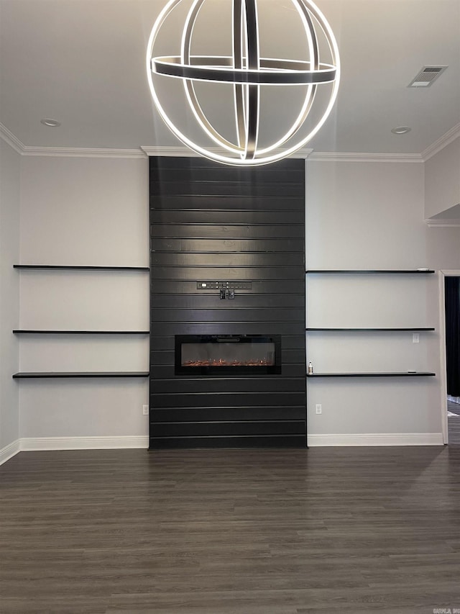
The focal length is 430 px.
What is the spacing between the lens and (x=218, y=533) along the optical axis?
278 cm

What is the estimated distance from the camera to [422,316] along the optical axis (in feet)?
15.9

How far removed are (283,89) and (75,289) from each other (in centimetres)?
290

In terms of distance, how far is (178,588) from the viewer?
222 cm

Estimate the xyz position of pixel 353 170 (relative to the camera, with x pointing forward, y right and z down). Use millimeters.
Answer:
(4840, 1409, -1551)

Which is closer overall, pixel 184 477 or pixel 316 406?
pixel 184 477

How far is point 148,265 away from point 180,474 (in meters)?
2.20

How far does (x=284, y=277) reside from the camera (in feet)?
15.3

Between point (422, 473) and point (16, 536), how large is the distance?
3.30 m

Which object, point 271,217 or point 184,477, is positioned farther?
point 271,217

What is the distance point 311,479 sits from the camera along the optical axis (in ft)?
12.1

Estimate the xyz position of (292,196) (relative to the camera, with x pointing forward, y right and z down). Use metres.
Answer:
(4.71, 0.70, -1.22)

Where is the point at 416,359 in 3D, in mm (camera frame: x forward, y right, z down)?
(4832, 2115, 595)

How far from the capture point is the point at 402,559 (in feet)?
8.12

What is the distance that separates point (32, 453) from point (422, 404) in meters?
4.28

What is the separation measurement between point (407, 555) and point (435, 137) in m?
3.80

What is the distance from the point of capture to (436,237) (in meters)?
4.89

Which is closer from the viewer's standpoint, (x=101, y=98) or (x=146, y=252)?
(x=101, y=98)

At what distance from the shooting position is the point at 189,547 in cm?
262

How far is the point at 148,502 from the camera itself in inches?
129

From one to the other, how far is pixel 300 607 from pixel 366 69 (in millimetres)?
3416
